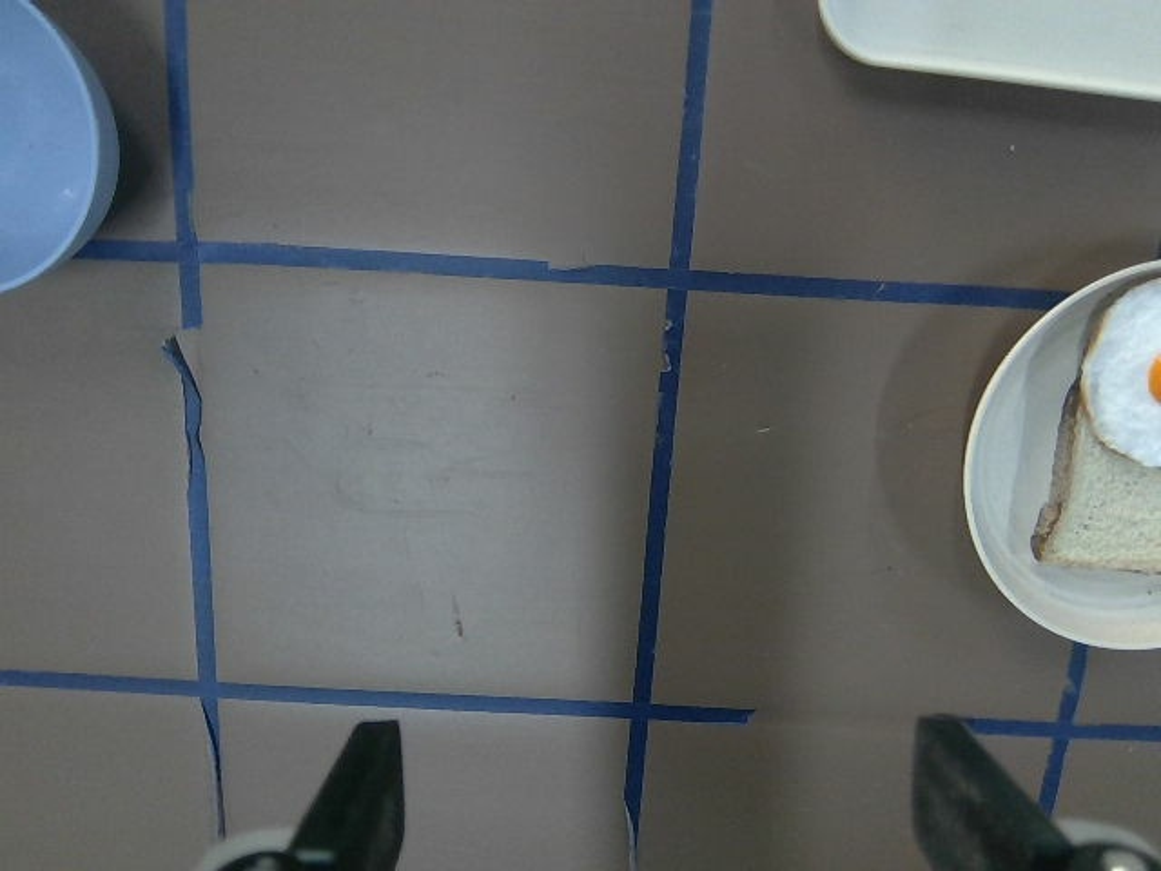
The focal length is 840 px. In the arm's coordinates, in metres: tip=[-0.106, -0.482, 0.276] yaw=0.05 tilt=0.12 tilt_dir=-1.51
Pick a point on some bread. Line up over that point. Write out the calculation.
Bread: pixel (1098, 521)
Going straight down, the gripper lands at: (608, 425)
Error right in the picture ≈ 0.248 m
Error up in the picture ≈ -0.048 m
Picture right, in the arm's axes = (cos(yaw), sin(yaw)) = (cos(0.05), sin(0.05)) = (0.999, 0.050)
Picture up, in the arm's axes = (-sin(yaw), cos(yaw)) = (-0.050, 0.999)
Move = error right × picture right + error up × picture up = 0.248 × (0.999, 0.050) + (-0.048) × (-0.050, 0.999) = (0.250, -0.036) m
Target = tip + move = (-0.106, -0.482) + (0.250, -0.036) = (0.144, -0.518) m
Distance to move = √(0.250² + (-0.036)²) = 0.253 m
Lined up to begin with (within 0.02 m)? 0.253 ≥ 0.02, so no
